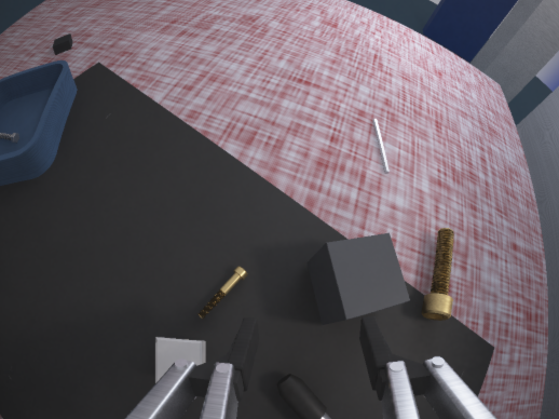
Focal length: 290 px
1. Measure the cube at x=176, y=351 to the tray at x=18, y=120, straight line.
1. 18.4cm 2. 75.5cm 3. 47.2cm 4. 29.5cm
4. 29.5cm
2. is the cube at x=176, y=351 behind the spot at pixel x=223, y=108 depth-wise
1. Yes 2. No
2. No
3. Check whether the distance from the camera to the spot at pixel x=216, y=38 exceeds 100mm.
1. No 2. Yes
2. Yes
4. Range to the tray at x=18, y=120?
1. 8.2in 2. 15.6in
1. 8.2in
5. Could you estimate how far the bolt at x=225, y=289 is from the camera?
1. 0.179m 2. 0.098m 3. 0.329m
1. 0.179m
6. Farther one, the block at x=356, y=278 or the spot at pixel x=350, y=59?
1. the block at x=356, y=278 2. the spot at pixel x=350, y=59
2. the spot at pixel x=350, y=59
